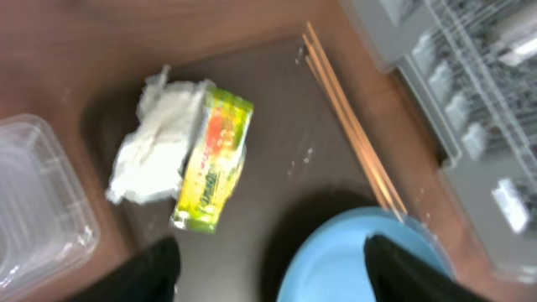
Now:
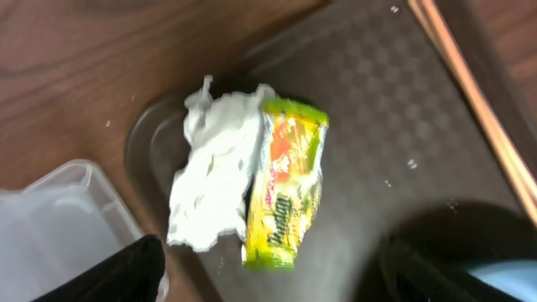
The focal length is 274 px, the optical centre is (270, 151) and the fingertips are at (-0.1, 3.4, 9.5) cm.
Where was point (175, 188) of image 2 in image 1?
[124, 147]
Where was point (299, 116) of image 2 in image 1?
[233, 103]
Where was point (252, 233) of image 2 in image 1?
[183, 198]
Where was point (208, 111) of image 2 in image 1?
[163, 89]
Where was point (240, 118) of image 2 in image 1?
[187, 100]
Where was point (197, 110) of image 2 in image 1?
[154, 87]
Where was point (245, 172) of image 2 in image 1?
[186, 142]
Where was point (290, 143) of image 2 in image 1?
[224, 122]
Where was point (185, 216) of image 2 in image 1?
[128, 171]
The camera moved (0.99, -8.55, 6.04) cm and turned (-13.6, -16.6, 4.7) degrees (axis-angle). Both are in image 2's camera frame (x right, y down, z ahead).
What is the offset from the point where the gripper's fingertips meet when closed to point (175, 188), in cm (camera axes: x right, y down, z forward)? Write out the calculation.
In image 1: (124, 147)
Lens distortion: small
Corrected for the turn = (124, 147) rotated by (13.6, 16.6, -4.7) degrees = (210, 92)
Parallax in y = 92 - 188 = -96 px
Pixels from centre = 92 - 151 = -59 px
Depth = (focal length * move down - pixels from centre * move ahead) / parallax = (274 * (-8.55) - (-59) * 6.04) / (-96) = (-2342.7 - (-356.36)) / (-96) = -1986.34 / (-96) = 20.7 cm
Right of the camera = (x - centre x) * depth / focal length = (175 - 270) * 20.7 / 274 = -7.2 cm
Down from the camera = (y - centre y) * depth / focal length = (188 - 151) * 20.7 / 274 = 2.8 cm
Offset = (right, down, depth) - fingertips = (-7.2, 2.8, 20.7) - (-0.1, 3.4, 9.5) = (-7.1, -0.6, 11.2) cm
Between the fingers? no
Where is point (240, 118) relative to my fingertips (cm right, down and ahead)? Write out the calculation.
In image 1: (187, 100)
Lens distortion: small
Corrected for the turn = (187, 100) rotated by (13.6, 16.6, -4.7) degrees = (259, 36)
Parallax in y = 36 - 118 = -82 px
Pixels from centre = 36 - 151 = -115 px
Depth = (focal length * move down - pixels from centre * move ahead) / parallax = (274 * (-8.55) - (-115) * 6.04) / (-82) = (-2342.7 - (-694.6)) / (-82) = -1648.1 / (-82) = 20.1 cm
Right of the camera = (x - centre x) * depth / focal length = (240 - 270) * 20.1 / 274 = -2.2 cm
Down from the camera = (y - centre y) * depth / focal length = (118 - 151) * 20.1 / 274 = -2.4 cm
Offset = (right, down, depth) - fingertips = (-2.2, -2.4, 20.1) - (-0.1, 3.4, 9.5) = (-2.1, -5.8, 10.6) cm
Between the fingers? no
